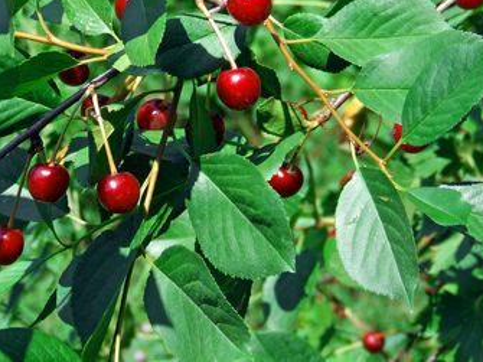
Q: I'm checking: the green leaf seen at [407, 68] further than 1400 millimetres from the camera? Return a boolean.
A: False
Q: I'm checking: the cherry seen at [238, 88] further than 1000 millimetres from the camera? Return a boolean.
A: False
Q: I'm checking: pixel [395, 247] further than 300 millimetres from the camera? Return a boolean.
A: True
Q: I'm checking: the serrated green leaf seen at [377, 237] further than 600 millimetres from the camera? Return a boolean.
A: True
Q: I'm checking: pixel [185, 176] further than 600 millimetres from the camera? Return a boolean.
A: True
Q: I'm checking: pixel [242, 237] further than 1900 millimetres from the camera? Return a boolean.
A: False
